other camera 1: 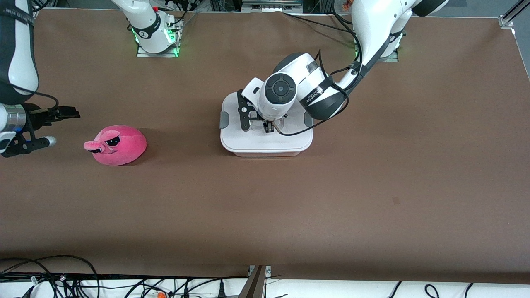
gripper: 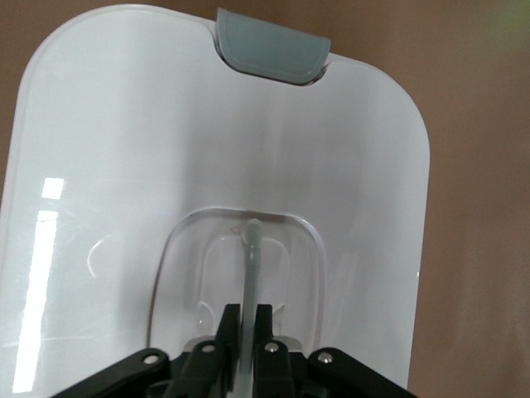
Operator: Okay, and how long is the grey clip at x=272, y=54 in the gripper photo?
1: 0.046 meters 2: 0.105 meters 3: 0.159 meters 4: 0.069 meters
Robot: 4: 0.069 meters
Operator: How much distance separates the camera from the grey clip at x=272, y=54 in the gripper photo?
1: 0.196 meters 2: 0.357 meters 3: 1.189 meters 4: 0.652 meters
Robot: 1: 0.196 meters
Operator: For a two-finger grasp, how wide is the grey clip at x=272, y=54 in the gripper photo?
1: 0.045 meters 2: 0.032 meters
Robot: 2: 0.032 meters
